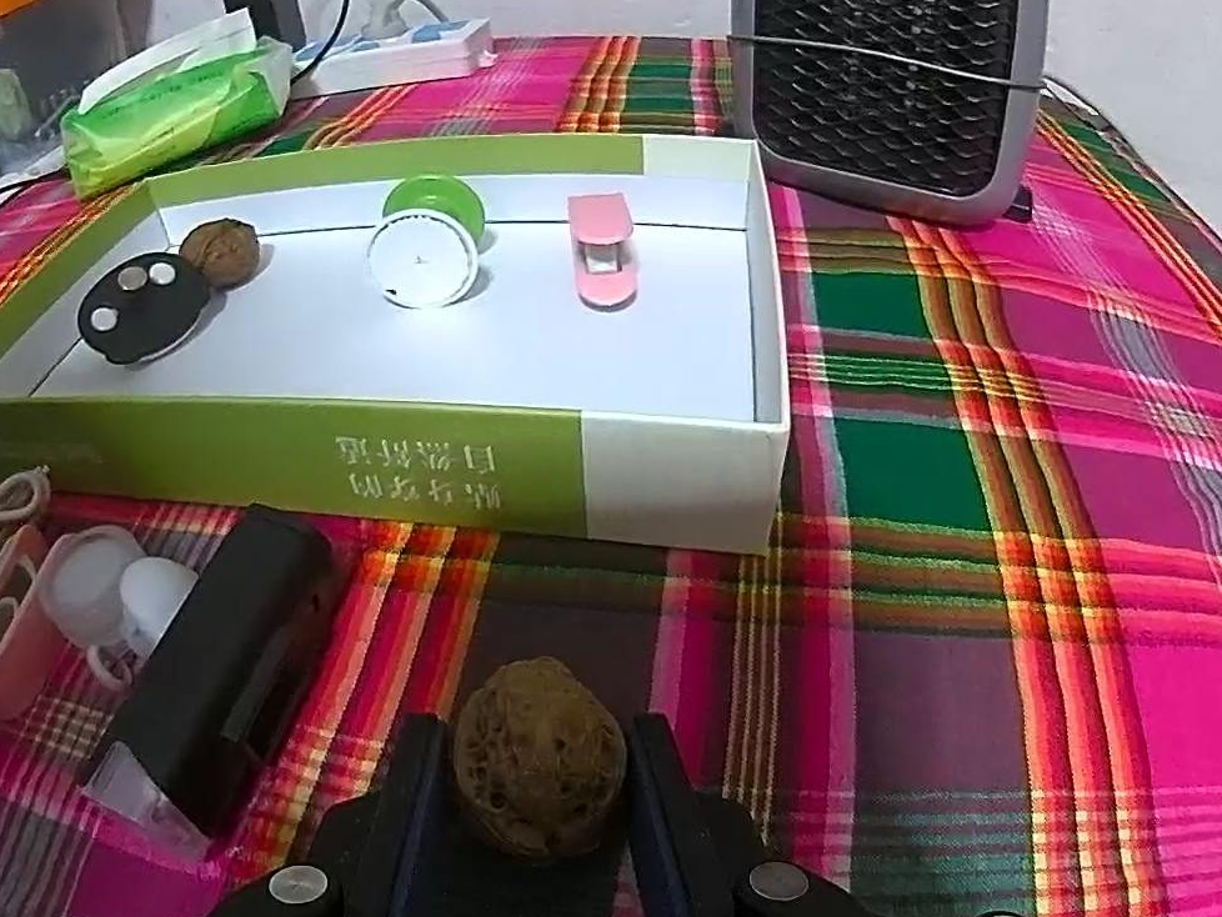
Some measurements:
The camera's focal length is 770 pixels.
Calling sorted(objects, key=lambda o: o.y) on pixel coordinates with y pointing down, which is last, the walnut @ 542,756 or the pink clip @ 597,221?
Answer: the walnut
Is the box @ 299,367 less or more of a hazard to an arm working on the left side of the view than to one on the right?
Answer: more
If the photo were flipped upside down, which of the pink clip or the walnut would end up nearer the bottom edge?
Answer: the pink clip
